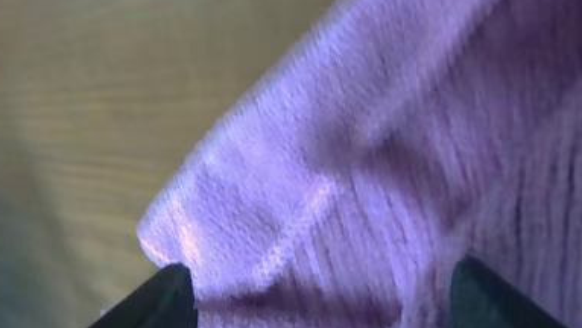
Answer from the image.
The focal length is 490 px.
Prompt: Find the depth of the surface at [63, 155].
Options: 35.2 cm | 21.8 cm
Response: 21.8 cm

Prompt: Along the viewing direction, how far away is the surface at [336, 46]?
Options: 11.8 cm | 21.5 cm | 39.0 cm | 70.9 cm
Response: 11.8 cm

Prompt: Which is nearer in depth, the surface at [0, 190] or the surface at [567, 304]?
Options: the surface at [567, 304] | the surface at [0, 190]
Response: the surface at [567, 304]

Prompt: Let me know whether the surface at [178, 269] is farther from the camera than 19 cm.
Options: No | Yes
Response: No

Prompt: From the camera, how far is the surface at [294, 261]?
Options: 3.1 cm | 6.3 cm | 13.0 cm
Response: 13.0 cm

